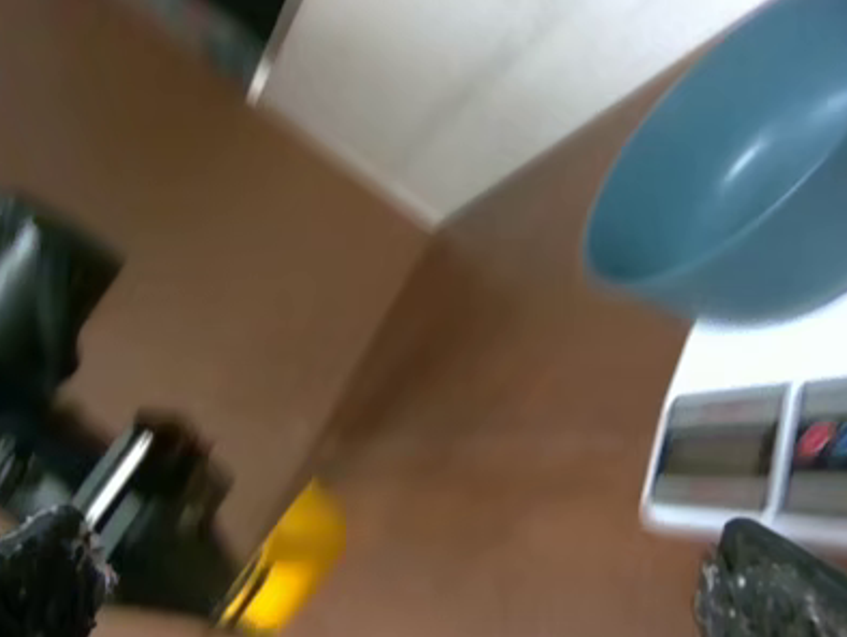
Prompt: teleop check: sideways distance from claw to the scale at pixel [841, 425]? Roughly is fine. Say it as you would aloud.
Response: one hundred sixty-five millimetres to the right

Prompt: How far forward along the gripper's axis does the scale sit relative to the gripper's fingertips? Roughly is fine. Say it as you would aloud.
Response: one hundred fifty millimetres

